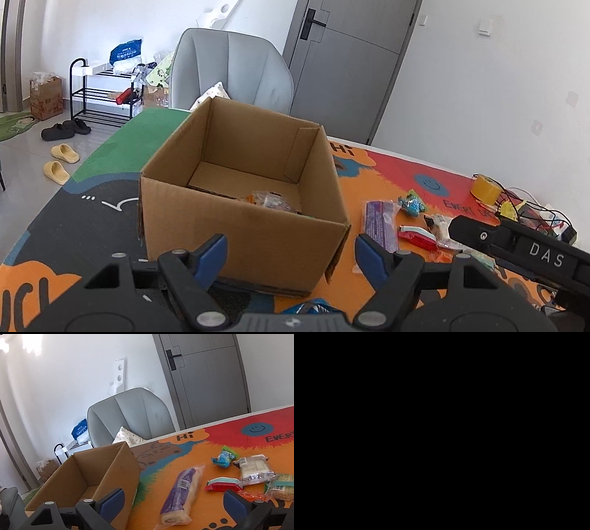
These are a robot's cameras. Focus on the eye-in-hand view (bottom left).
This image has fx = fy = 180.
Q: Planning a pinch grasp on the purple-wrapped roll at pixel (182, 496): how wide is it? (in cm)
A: 4.3 centimeters.
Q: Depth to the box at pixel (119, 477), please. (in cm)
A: 29.2 centimeters.
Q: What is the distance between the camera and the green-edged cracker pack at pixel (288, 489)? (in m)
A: 0.227 meters.
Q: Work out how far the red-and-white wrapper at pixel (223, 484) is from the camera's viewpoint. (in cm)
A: 29.4 centimeters.
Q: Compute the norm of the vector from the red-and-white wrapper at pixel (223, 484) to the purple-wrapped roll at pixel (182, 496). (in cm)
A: 7.5 centimeters.
